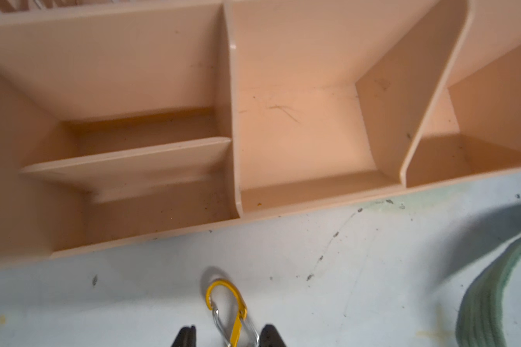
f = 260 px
Query: How far is the strap at (481,339) from my fingertips (cm)?
Result: 14.5 centimetres
